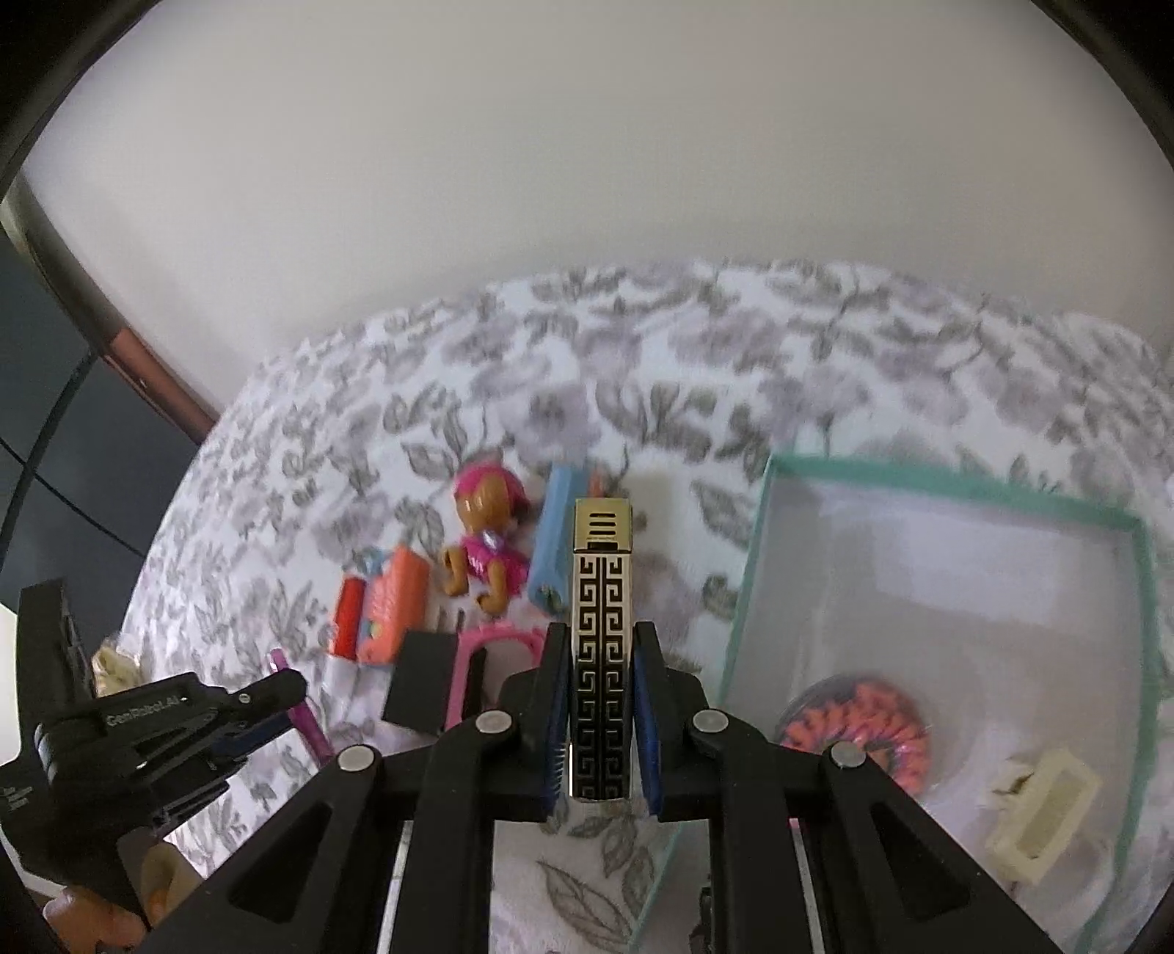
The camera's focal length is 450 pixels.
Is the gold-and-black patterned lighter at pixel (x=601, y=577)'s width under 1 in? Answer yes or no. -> Yes
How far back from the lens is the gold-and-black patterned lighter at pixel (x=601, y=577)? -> 0.114 m
